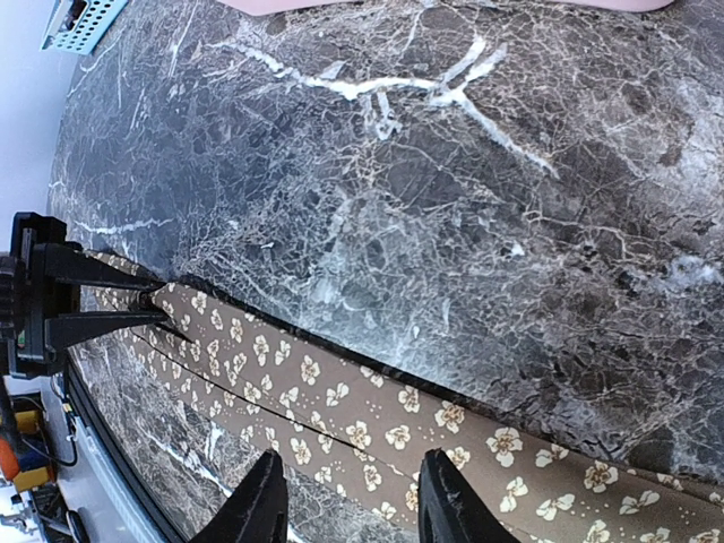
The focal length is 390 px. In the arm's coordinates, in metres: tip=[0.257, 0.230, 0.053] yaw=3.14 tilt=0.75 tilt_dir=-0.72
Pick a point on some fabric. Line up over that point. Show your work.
Fabric: at (358, 430)
Where the gripper would land: (419, 423)
Gap right in the picture: about -0.026 m
Gap up in the picture: about -0.008 m
Picture right, in the arm's axes = (cos(yaw), sin(yaw)) = (cos(3.14), sin(3.14)) = (-1.000, 0.002)
Picture up, in the arm's axes = (-sin(yaw), cos(yaw)) = (-0.002, -1.000)
Move = gap right * picture right + gap up * picture up = -0.026 * (-1.000, 0.002) + (-0.008) * (-0.002, -1.000) = (0.026, 0.008) m
Goal = tip + move = (0.257, 0.230) + (0.026, 0.008) = (0.283, 0.238) m
Distance to move = sqrt(0.026^2 + 0.008^2) = 0.027 m
Lined up before the move (within 0.02 m)? 0.027 >= 0.02, so no
